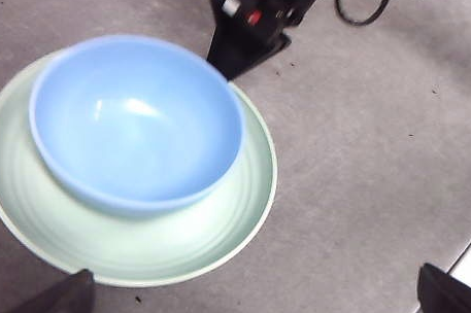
> Report the depth value at the plate. In cm, please. Digits only.
30.1
> Report the depth value at the bowl. In cm, please. Digits only.
32.4
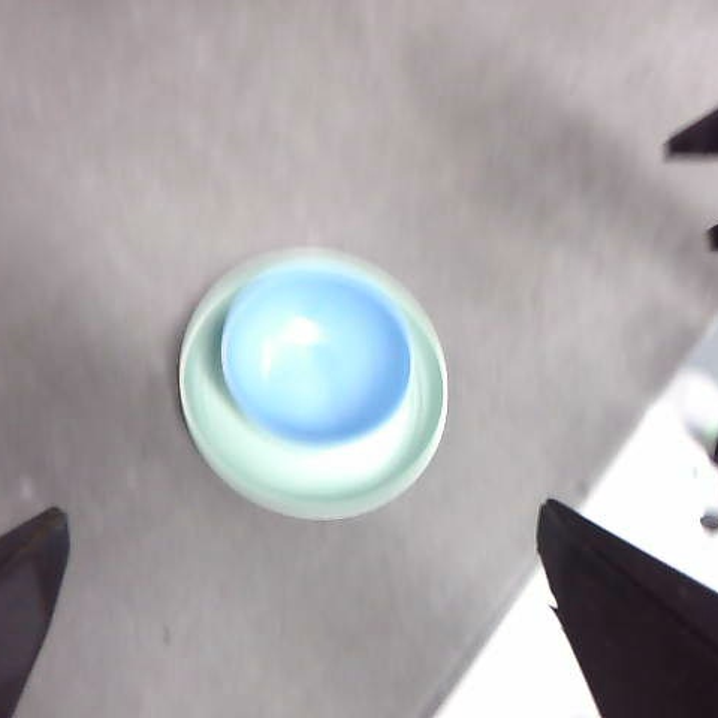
> Report the depth value at the bowl. In cm, please. Digits only.
53.6
